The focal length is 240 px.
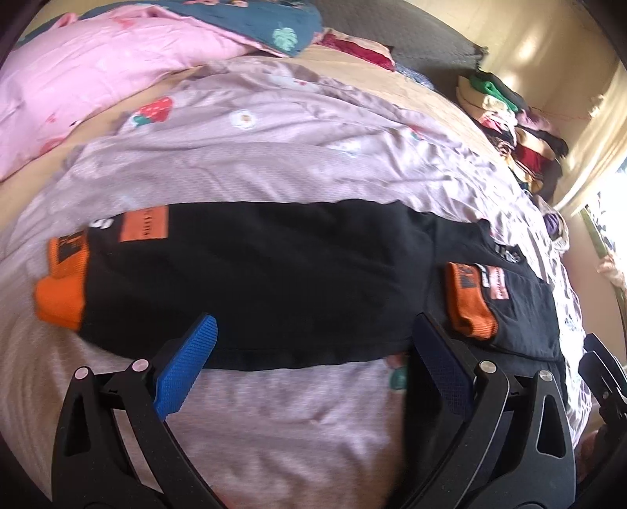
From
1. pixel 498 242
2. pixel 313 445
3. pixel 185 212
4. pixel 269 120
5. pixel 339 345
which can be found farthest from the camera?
pixel 498 242

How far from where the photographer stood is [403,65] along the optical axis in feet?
4.33

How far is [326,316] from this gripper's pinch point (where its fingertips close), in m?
0.04

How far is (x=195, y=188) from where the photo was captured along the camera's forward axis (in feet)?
0.65

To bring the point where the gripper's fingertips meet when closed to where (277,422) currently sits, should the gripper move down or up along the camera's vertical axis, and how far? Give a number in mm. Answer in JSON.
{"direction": "down", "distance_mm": 73}

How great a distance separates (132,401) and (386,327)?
6.60 inches

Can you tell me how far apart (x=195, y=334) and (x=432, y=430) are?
17.2cm

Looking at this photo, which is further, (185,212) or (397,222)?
(397,222)

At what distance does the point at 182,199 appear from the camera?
0.612ft

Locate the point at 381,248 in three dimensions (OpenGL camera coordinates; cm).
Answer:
(6.1, 0.1, -20.8)

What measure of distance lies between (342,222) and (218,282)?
114 mm

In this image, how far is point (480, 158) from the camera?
1.743 ft

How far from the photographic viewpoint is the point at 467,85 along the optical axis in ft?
3.96

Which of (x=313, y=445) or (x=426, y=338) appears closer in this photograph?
(x=426, y=338)

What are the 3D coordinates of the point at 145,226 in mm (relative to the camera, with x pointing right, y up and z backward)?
(-136, 18, -161)

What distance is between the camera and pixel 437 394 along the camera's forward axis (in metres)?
0.14

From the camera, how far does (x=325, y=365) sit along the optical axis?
0.15 m

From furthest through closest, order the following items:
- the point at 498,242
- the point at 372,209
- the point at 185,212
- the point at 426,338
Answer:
the point at 498,242, the point at 372,209, the point at 185,212, the point at 426,338

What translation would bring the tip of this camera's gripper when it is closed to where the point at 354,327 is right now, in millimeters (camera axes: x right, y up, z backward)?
(31, -22, -36)

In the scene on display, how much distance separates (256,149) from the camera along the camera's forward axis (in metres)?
0.25

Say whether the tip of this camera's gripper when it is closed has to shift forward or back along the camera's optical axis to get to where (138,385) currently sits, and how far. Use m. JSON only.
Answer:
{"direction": "back", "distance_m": 0.080}

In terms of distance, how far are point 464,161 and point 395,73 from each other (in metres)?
1.08

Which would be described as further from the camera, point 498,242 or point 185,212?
point 498,242

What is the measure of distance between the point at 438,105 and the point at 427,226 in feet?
3.69

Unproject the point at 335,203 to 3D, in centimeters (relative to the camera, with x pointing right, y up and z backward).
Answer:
(2.0, 4.2, -21.4)

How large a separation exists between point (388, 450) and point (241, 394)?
0.11 meters

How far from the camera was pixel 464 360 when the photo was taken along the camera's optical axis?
67mm
